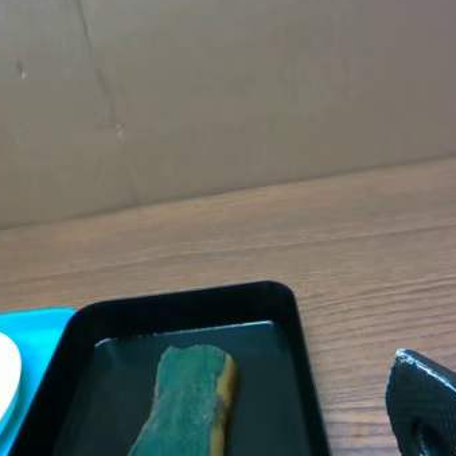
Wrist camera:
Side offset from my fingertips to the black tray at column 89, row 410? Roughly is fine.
7 centimetres to the left
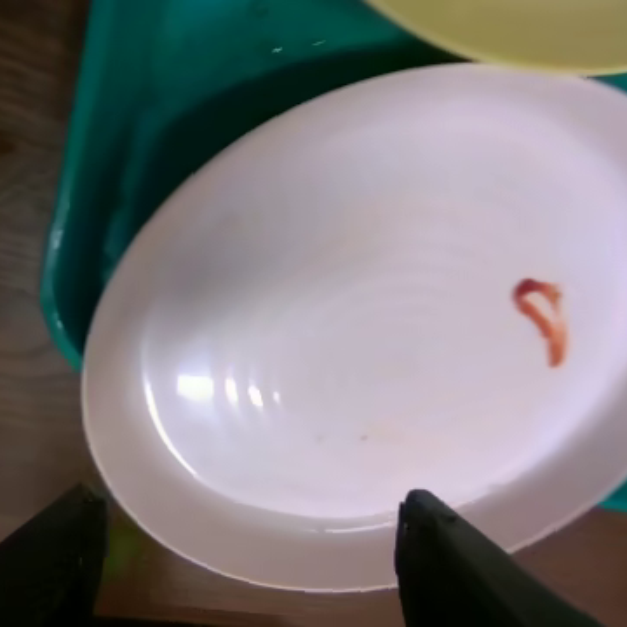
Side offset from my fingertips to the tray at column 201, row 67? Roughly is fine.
1 centimetre to the left
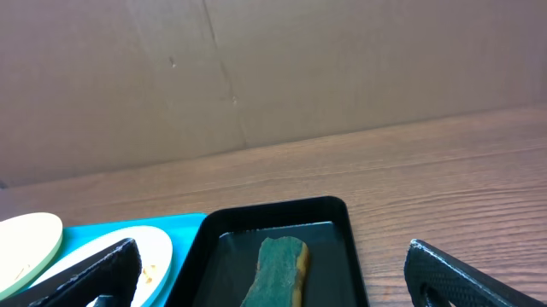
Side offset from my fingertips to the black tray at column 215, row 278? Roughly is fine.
7 centimetres to the left
